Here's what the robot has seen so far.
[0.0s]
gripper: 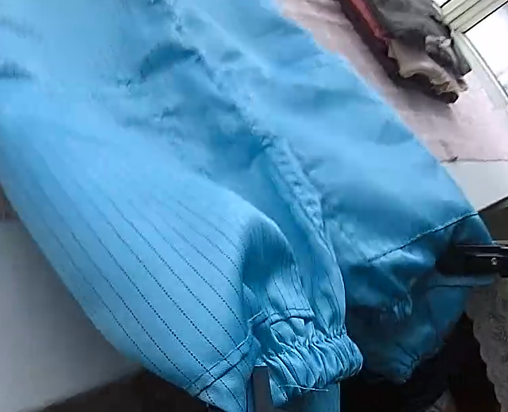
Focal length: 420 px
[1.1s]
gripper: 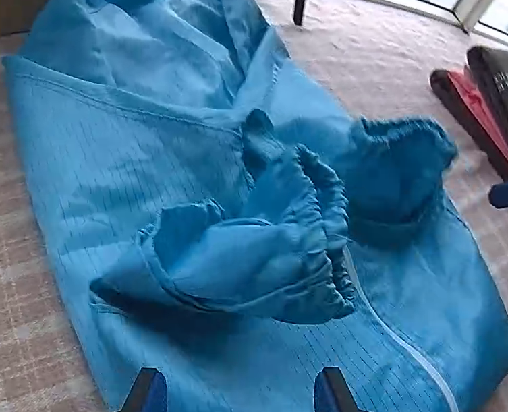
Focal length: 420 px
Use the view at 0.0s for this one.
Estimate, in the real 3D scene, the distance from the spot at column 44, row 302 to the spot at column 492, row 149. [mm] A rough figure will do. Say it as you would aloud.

Eight hundred seventy-four millimetres.

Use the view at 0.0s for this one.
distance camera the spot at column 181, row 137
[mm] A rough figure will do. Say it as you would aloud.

Two hundred fifteen millimetres.

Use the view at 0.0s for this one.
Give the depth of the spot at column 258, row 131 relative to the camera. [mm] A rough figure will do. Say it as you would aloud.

Two hundred seventeen millimetres.

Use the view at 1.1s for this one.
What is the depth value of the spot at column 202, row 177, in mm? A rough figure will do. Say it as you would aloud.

Two hundred sixty-four millimetres.

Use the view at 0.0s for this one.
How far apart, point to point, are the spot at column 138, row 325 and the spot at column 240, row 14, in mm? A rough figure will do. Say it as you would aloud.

Three hundred two millimetres.

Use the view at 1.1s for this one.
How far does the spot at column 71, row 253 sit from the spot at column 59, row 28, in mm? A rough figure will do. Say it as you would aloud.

Two hundred thirty-two millimetres.

